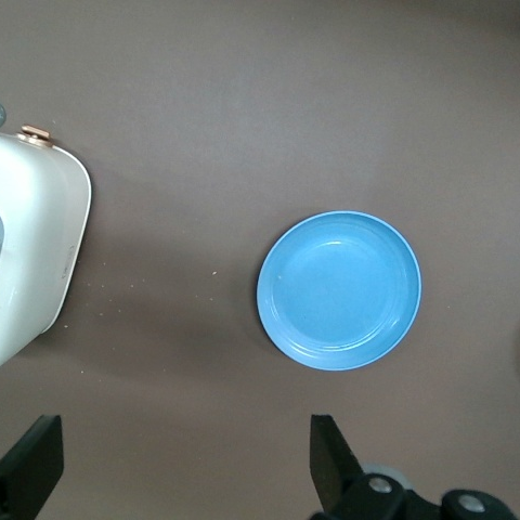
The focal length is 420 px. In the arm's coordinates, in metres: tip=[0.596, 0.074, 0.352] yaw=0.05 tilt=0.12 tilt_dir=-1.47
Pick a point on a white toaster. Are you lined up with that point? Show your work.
White toaster: pixel (37, 217)
Spot straight below the gripper: (204, 253)
Gap right in the picture ≈ -0.139 m
Gap up in the picture ≈ 0.063 m
Picture right, in the arm's axes = (cos(yaw), sin(yaw)) = (cos(0.05), sin(0.05)) = (0.999, 0.050)
Picture up, in the arm's axes = (-sin(yaw), cos(yaw)) = (-0.050, 0.999)
Move = gap right × picture right + gap up × picture up = -0.139 × (0.999, 0.050) + 0.063 × (-0.050, 0.999) = (-0.142, 0.056) m
New position = tip + move = (0.596, 0.074) + (-0.142, 0.056) = (0.454, 0.130) m
Length of the move = √((-0.142)² + 0.056²) = 0.153 m
Lined up (within 0.02 m)? 0.153 ≥ 0.02, so no
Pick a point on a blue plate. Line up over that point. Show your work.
Blue plate: pixel (340, 288)
Spot straight below the gripper: (204, 253)
Gap right in the picture ≈ 0.170 m
Gap up in the picture ≈ -0.048 m
Picture right, in the arm's axes = (cos(yaw), sin(yaw)) = (cos(0.05), sin(0.05)) = (0.999, 0.050)
Picture up, in the arm's axes = (-sin(yaw), cos(yaw)) = (-0.050, 0.999)
Move = gap right × picture right + gap up × picture up = 0.170 × (0.999, 0.050) + (-0.048) × (-0.050, 0.999) = (0.172, -0.039) m
New position = tip + move = (0.596, 0.074) + (0.172, -0.039) = (0.768, 0.035) m
Length of the move = √(0.172² + (-0.039)²) = 0.176 m
Already lined up (within 0.02 m)? 0.176 ≥ 0.02, so no
